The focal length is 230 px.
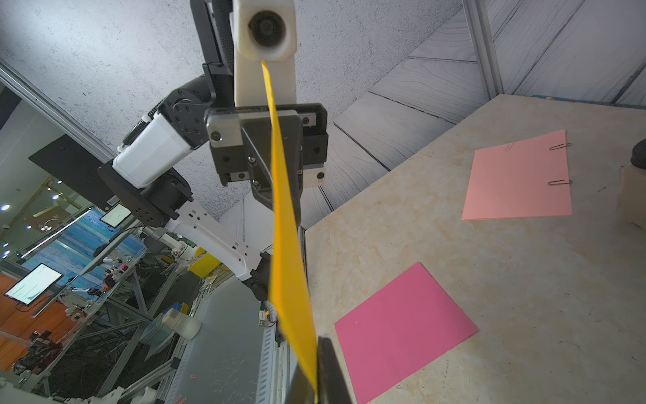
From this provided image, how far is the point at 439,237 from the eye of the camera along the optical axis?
444mm

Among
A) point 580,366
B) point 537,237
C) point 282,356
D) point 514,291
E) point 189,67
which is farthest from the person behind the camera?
point 189,67

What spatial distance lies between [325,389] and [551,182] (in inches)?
20.13

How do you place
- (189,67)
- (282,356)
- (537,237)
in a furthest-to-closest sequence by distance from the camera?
(189,67) > (282,356) > (537,237)

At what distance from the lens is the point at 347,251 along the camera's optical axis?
58.2cm

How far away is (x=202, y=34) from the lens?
0.21 metres

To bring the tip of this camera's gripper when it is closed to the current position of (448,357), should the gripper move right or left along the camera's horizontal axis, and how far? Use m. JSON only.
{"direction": "right", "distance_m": 0.179}

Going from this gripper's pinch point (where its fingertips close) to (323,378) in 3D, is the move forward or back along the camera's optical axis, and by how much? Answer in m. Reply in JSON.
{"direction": "back", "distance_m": 0.026}

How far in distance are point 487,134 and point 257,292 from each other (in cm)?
65.4

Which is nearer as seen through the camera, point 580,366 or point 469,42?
point 580,366

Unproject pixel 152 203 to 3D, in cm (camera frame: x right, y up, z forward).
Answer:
(-29.3, 1.8, 39.7)

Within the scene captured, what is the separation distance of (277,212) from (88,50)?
0.80 meters

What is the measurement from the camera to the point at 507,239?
0.37 metres

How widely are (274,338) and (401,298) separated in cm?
31.2

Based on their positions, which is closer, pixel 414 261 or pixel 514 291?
pixel 514 291

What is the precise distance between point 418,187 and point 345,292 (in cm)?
30.3

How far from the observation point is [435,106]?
2.157 feet

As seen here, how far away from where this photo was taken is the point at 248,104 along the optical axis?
0.566 feet

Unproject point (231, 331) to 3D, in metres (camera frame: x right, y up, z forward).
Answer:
(-0.255, -0.316, 0.659)

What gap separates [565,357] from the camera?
0.823 ft

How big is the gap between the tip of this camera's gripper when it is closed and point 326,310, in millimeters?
429

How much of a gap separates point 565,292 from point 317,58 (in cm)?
64.1

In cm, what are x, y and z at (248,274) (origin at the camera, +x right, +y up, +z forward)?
(-15.6, -12.4, 50.1)

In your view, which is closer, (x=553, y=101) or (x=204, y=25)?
(x=204, y=25)

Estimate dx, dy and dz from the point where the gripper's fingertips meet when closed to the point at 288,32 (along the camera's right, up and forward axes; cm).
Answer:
(-1.9, 15.2, 4.1)

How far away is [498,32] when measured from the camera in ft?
1.82

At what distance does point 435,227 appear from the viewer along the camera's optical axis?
466 mm
